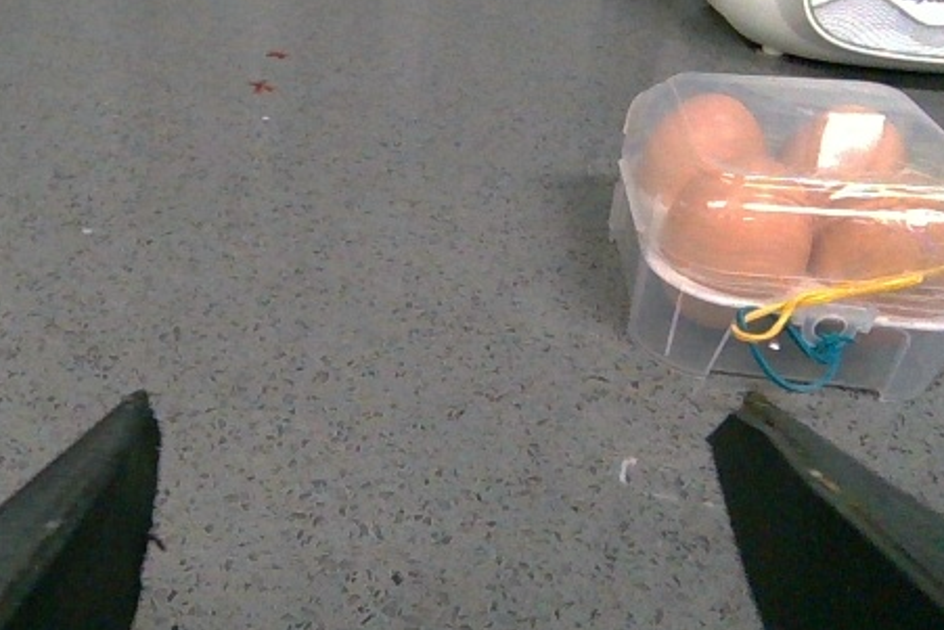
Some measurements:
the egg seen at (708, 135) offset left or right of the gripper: right by 4.2 in
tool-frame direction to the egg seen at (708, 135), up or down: down
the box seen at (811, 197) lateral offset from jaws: right by 4.8 in
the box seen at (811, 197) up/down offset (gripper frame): down by 1.5 in
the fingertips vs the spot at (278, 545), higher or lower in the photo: higher
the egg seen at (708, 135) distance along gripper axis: 7.1 in
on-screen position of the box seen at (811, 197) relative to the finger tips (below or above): above
